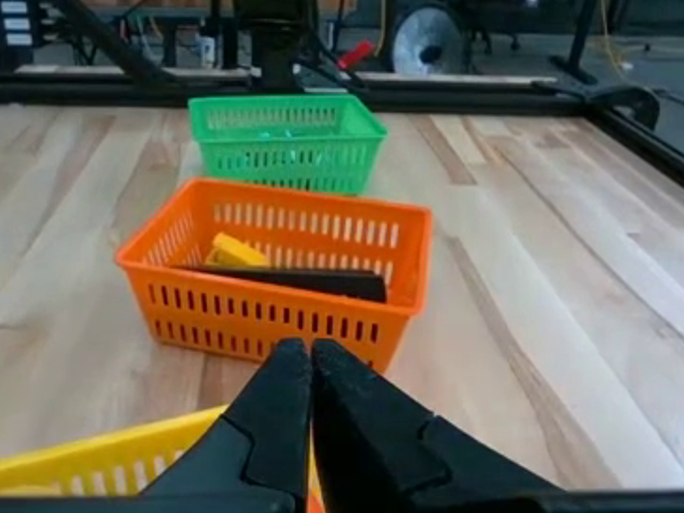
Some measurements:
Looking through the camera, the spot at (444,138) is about 656 millimeters away.
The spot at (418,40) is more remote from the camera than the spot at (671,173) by 2698 millimeters.
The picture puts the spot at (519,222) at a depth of 492 millimeters.
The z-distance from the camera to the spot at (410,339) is 350 millimeters.
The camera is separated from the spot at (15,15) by 1501 millimeters.
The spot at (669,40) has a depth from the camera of 4986 millimeters.
